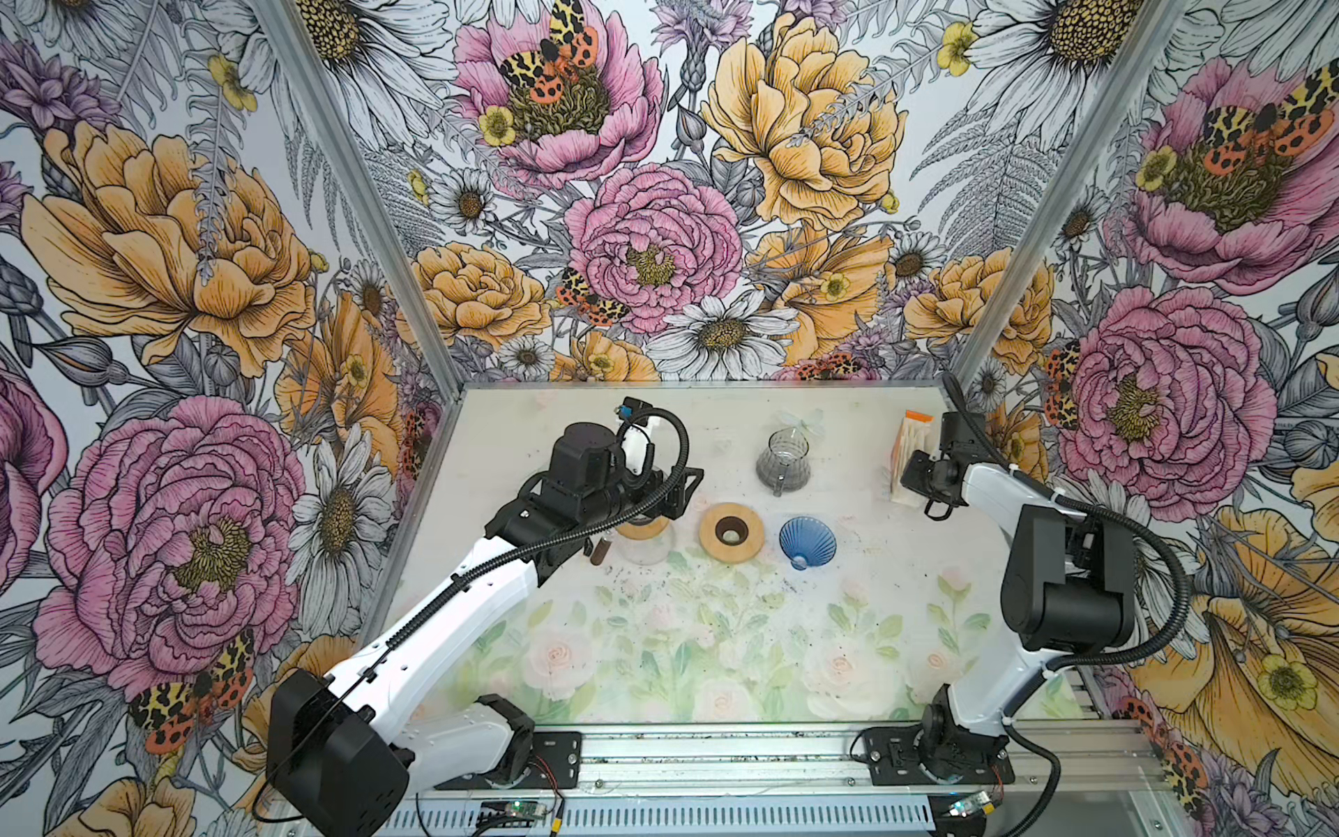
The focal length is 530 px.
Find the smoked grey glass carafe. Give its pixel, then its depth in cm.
(784, 469), 99.2 cm
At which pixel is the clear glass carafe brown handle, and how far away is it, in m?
(654, 550), 0.972 m
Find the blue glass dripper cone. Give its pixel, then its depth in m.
(805, 542), 0.938 m
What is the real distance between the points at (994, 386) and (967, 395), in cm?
10.9
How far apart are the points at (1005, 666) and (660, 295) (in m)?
0.850
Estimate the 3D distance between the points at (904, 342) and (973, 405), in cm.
23.0
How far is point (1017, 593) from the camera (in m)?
0.528
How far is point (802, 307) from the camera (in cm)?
112.5
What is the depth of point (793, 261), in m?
1.039
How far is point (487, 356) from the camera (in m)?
1.220
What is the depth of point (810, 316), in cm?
113.7
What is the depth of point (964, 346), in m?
1.207
